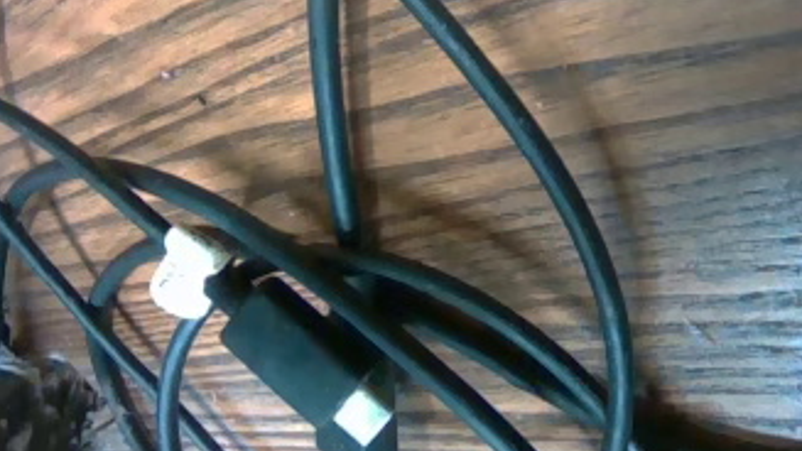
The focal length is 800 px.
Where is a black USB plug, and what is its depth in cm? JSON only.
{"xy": [300, 351], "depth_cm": 11.5}
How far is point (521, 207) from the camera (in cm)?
10.9
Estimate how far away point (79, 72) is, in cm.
14.3
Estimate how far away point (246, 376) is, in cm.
15.9
